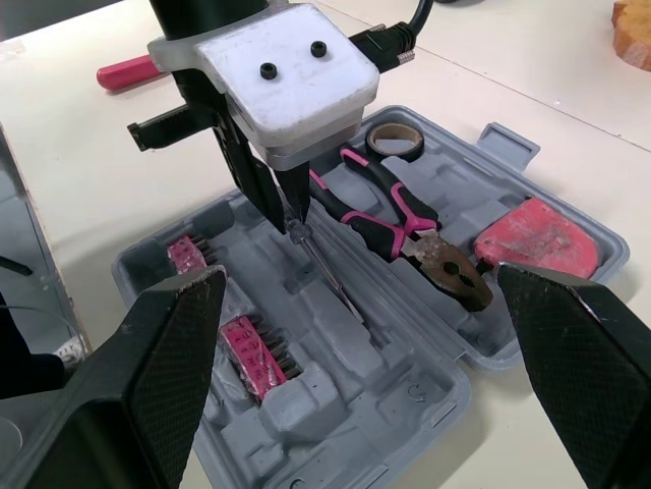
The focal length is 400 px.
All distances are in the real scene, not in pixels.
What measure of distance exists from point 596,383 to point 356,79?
10.8 cm

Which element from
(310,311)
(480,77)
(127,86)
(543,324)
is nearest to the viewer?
(543,324)

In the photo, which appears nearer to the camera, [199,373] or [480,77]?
[199,373]

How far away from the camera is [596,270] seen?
21.4cm

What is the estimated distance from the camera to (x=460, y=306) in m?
0.213

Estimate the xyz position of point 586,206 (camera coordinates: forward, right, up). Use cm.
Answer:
(25.6, 17.3, 3.0)

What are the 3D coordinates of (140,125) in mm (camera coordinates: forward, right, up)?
(188, -85, 60)

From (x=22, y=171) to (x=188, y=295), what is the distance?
0.384m

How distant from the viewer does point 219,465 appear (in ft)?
0.596

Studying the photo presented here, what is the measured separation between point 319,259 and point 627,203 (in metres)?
0.202

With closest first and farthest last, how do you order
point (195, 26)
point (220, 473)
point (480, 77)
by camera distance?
point (195, 26) < point (220, 473) < point (480, 77)

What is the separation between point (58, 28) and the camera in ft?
1.806

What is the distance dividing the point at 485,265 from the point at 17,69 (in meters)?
0.577

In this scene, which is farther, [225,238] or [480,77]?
[480,77]

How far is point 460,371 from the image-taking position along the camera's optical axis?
0.191 metres

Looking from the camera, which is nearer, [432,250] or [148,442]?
[148,442]

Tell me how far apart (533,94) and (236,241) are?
28.4 cm

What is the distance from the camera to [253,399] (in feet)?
0.660

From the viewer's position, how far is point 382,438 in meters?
0.181

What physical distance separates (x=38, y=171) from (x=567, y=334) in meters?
0.425

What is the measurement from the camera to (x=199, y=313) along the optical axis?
8.4 cm

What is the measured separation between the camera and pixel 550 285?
0.261 feet

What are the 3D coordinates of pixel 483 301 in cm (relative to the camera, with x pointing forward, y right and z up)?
(21.2, 8.6, -2.6)
